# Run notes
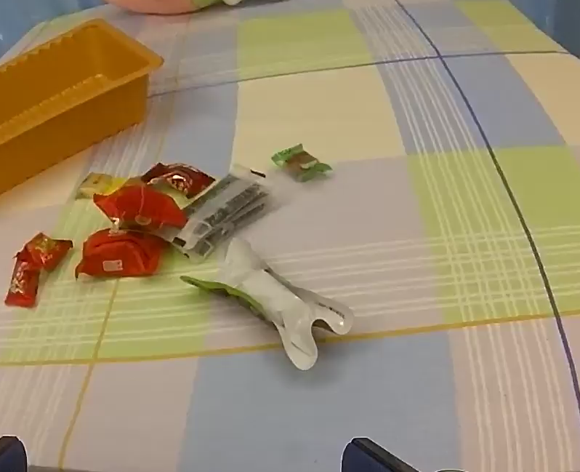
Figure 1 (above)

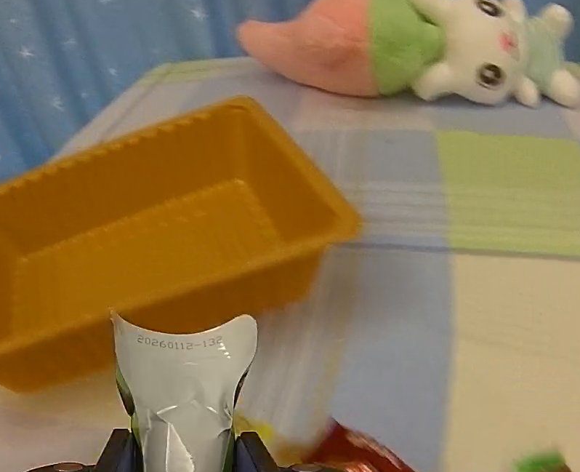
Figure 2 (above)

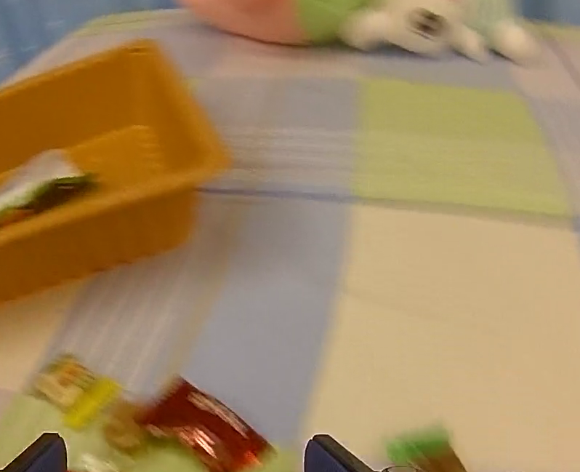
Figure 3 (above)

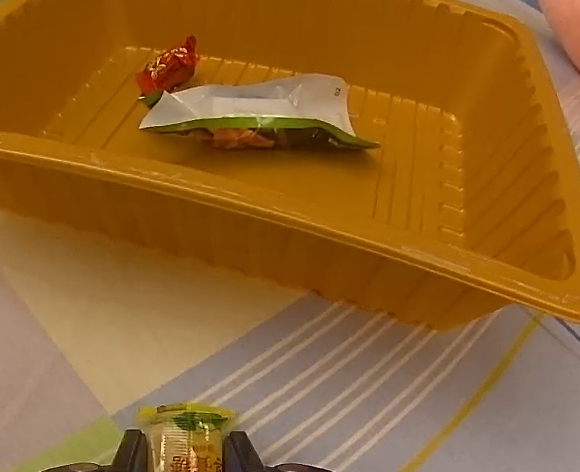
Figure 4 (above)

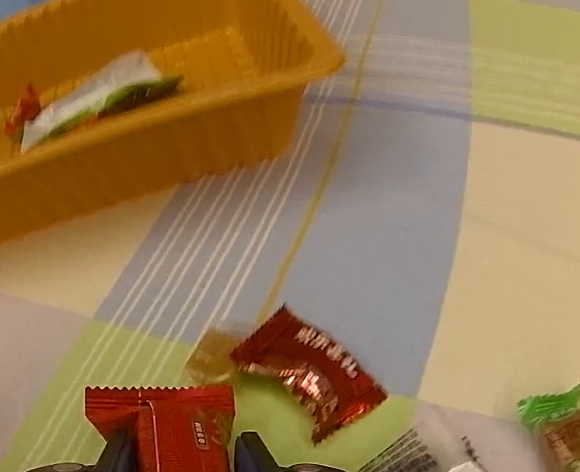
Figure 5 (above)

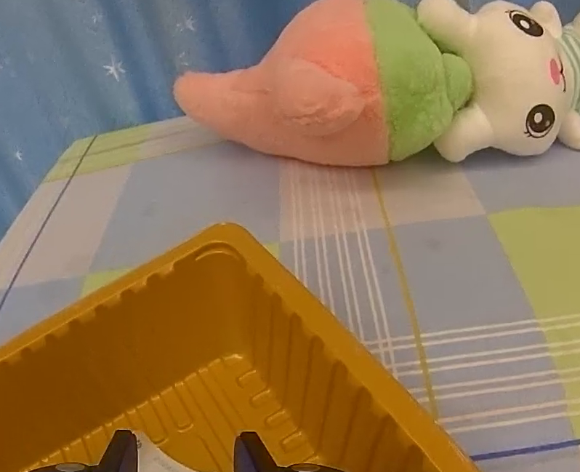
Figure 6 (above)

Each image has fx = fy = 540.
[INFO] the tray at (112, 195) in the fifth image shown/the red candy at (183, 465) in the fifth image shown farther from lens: the tray
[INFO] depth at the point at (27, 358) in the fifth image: 8.9 in
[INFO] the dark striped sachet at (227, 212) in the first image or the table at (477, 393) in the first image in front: the table
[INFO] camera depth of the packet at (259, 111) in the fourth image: 9.7 in
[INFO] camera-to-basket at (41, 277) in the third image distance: 11.8 in
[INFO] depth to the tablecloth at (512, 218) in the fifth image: 9.6 in
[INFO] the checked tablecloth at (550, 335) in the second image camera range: 12.1 in
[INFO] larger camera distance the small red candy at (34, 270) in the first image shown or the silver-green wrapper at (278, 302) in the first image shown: the small red candy
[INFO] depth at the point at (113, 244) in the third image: 11.8 in
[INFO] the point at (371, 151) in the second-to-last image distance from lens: 11.3 in
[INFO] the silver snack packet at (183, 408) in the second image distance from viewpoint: 4.7 in
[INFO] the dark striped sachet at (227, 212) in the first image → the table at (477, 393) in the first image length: 8.1 in
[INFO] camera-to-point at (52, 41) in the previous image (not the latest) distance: 14.5 in
